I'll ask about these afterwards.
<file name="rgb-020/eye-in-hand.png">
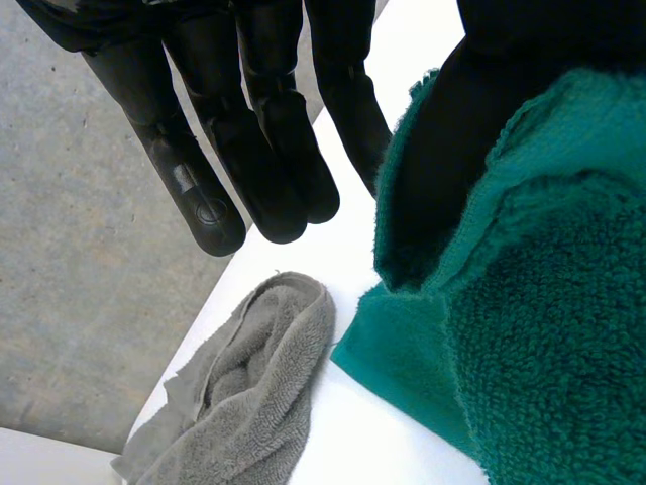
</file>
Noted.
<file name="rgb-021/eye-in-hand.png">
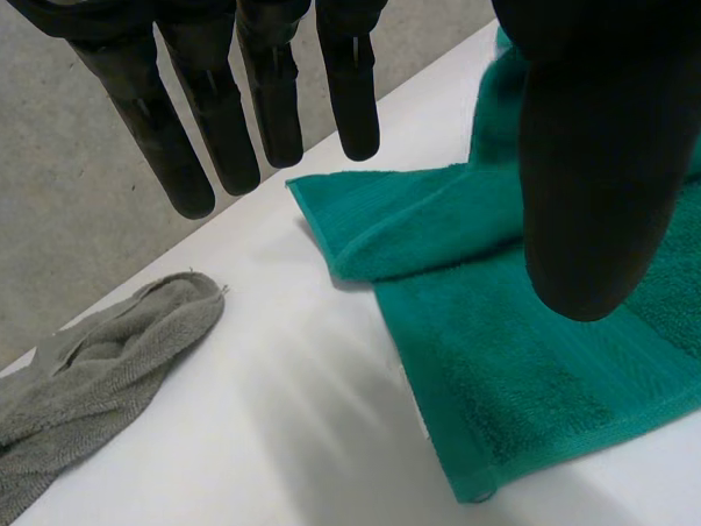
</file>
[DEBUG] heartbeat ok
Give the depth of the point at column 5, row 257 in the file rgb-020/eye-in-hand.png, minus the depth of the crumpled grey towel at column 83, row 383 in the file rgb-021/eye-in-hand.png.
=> 145 millimetres
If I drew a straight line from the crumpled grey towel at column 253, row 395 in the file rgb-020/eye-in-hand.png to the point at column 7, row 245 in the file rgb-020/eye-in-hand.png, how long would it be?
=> 407 millimetres
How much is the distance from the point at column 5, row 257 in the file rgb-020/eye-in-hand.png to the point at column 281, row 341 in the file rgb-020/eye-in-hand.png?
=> 415 millimetres
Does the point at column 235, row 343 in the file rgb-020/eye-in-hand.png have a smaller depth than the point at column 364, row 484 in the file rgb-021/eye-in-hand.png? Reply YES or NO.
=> NO
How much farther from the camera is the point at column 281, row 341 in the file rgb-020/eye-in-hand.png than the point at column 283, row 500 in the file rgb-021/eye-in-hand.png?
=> 89 millimetres
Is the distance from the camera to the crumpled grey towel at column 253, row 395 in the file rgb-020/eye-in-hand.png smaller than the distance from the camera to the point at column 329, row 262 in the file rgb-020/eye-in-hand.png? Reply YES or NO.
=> YES
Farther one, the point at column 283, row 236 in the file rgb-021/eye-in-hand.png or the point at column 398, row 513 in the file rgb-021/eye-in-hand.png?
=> the point at column 283, row 236 in the file rgb-021/eye-in-hand.png
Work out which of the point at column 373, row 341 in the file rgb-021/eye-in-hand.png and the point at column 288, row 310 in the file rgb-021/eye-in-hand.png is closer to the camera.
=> the point at column 373, row 341 in the file rgb-021/eye-in-hand.png
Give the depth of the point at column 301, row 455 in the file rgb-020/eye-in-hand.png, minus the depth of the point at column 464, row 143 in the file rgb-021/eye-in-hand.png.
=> -164 millimetres
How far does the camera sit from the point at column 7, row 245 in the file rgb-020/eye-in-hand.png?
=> 490 millimetres
